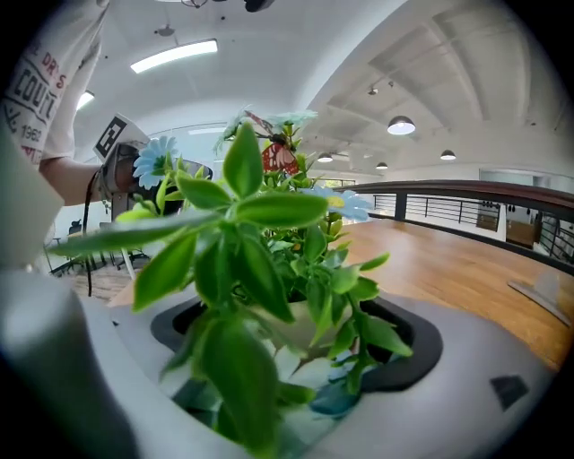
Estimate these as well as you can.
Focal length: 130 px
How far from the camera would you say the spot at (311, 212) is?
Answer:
0.09 meters
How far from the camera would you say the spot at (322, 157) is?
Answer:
4.30 meters
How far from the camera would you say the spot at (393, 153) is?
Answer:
4.88 meters
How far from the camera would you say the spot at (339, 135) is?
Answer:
4.44 meters
